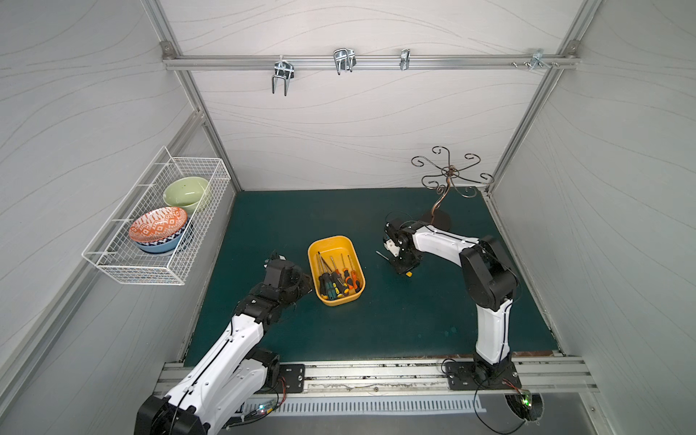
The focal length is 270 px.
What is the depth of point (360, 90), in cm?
91.5
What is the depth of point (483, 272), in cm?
53.5
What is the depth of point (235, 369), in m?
0.496
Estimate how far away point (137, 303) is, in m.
0.681
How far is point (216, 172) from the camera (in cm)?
74.6
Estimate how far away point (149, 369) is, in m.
0.725
